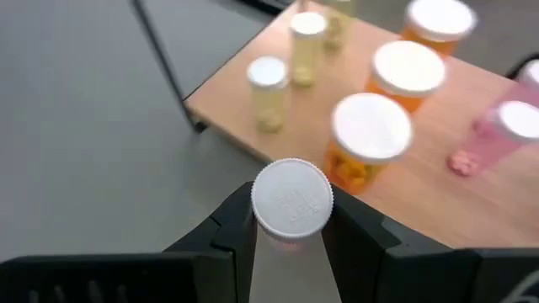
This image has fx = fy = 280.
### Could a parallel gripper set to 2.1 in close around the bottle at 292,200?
Yes

